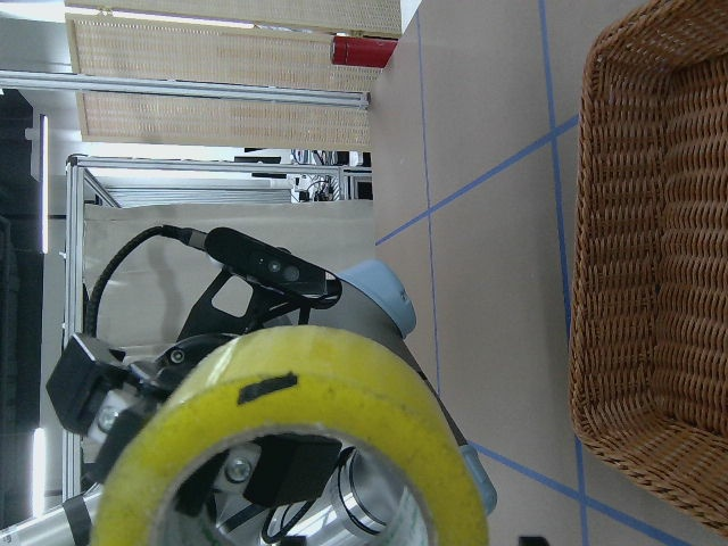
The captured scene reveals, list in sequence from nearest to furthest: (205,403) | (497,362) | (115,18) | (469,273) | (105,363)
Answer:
(205,403) → (105,363) → (497,362) → (469,273) → (115,18)

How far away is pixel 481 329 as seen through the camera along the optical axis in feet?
2.581

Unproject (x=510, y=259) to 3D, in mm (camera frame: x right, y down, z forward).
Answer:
(195, -15, 702)

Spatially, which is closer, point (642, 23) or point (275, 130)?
point (642, 23)

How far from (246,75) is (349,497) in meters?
1.597

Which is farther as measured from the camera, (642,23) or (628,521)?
(628,521)

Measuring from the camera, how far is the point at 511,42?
0.681m

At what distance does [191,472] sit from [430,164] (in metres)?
0.901

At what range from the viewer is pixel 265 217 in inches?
73.93

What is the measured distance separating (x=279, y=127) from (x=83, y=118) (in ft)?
2.008

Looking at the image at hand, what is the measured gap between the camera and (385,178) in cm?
128.4

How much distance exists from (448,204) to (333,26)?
1152 millimetres

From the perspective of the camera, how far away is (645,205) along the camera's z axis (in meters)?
0.437

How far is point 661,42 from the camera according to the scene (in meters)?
0.386

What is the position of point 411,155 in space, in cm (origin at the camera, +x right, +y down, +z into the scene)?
(9.7, -24.0, 108.7)

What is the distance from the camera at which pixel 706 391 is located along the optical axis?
396 mm

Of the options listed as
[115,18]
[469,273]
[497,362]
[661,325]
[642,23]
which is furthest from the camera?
[115,18]

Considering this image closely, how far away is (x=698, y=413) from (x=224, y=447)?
41.0 cm

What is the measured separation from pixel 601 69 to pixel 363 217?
1542 millimetres

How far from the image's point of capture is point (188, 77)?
1.663 meters

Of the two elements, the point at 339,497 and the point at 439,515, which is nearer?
the point at 439,515

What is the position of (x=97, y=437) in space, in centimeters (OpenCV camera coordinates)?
(-10.4, 6.5, 20.3)

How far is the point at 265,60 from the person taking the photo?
5.649 feet
